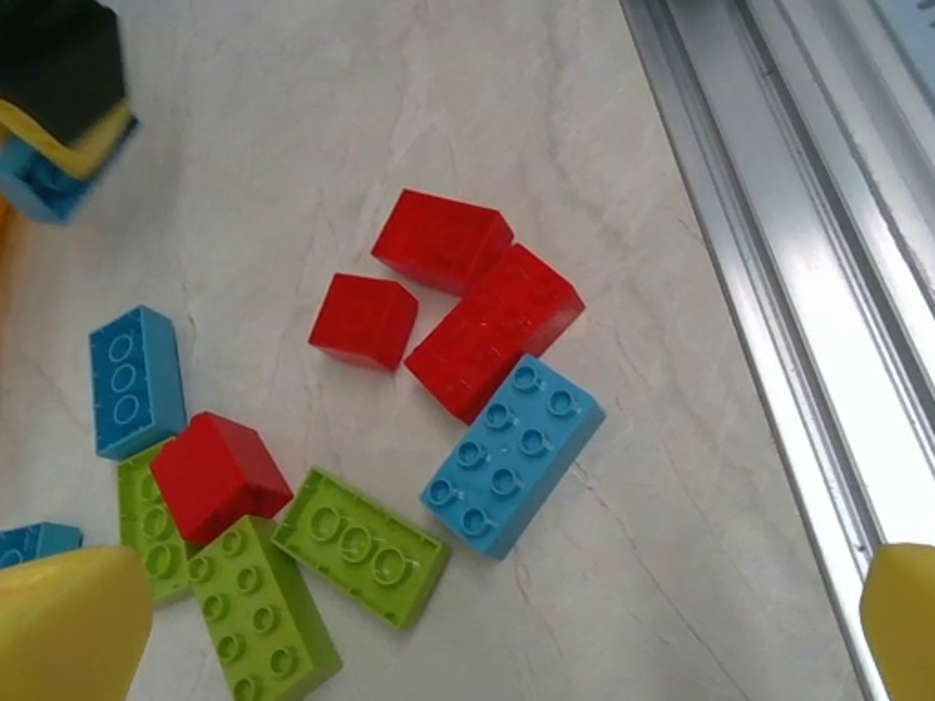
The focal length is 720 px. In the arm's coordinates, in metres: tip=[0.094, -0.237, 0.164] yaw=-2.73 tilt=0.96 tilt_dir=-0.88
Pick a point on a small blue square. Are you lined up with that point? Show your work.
Small blue square: pixel (48, 539)
Spot straight below the gripper: (679, 627)
Error right in the image ≈ -0.252 m
Error up in the image ≈ 0.037 m
Image right, in the arm's axes = (cos(yaw), sin(yaw)) = (cos(-2.73), sin(-2.73)) = (-0.916, -0.400)
Image up, in the arm's axes = (-sin(yaw), cos(yaw)) = (0.400, -0.916)
Move = error right × image right + error up × image up = -0.252 × (-0.916, -0.400) + 0.037 × (0.400, -0.916) = (0.246, 0.067) m
New position = tip + move = (0.094, -0.237) + (0.246, 0.067) = (0.340, -0.170) m
Length of the move = √(0.246² + 0.067²) = 0.255 m
Lined up (within 0.02 m)? 0.255 ≥ 0.02, so no
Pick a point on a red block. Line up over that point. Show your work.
Red block: pixel (220, 477)
Spot straight below the gripper: (679, 627)
Error right in the image ≈ -0.157 m
Error up in the image ≈ 0.053 m
Image right, in the arm's axes = (cos(yaw), sin(yaw)) = (cos(-2.73), sin(-2.73)) = (-0.916, -0.400)
Image up, in the arm's axes = (-sin(yaw), cos(yaw)) = (0.400, -0.916)
Move = error right × image right + error up × image up = -0.157 × (-0.916, -0.400) + 0.053 × (0.400, -0.916) = (0.165, 0.014) m
New position = tip + move = (0.094, -0.237) + (0.165, 0.014) = (0.259, -0.223) m
Length of the move = √(0.165² + 0.014²) = 0.166 m
Lined up before the move (within 0.02 m)? 0.166 ≥ 0.02, so no
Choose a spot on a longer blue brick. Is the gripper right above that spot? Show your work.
Longer blue brick: pixel (539, 420)
Spot straight below the gripper: (679, 627)
Error right in the image ≈ -0.037 m
Error up in the image ≈ 0.065 m
Image right, in the arm's axes = (cos(yaw), sin(yaw)) = (cos(-2.73), sin(-2.73)) = (-0.916, -0.400)
Image up, in the arm's axes = (-sin(yaw), cos(yaw)) = (0.400, -0.916)
Move = error right × image right + error up × image up = -0.037 × (-0.916, -0.400) + 0.065 × (0.400, -0.916) = (0.060, -0.045) m
New position = tip + move = (0.094, -0.237) + (0.060, -0.045) = (0.154, -0.282) m
Length of the move = √(0.060² + (-0.045)²) = 0.075 m
Lined up (within 0.02 m)? 0.075 ≥ 0.02, so no
